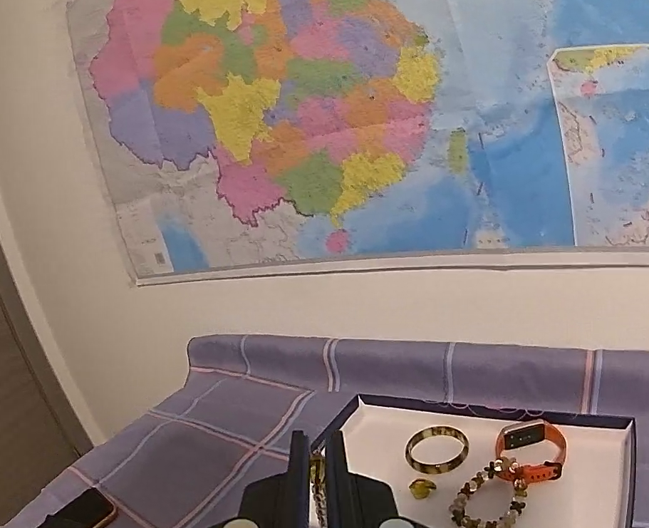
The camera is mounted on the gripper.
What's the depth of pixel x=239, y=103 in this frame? The depth is 55.1 cm.
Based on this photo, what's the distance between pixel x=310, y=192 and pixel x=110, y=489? Around 44.7 cm.
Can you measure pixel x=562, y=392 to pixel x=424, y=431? About 16.1 cm, straight-line.
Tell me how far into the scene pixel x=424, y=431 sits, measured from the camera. I'd estimate 41.1 cm.
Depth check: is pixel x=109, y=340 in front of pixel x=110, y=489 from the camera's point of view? no
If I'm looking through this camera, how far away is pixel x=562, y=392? About 40.9 cm.
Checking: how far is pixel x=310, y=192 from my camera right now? I'd say 54.3 cm.
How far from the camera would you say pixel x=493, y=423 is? It's 38.4 cm away.
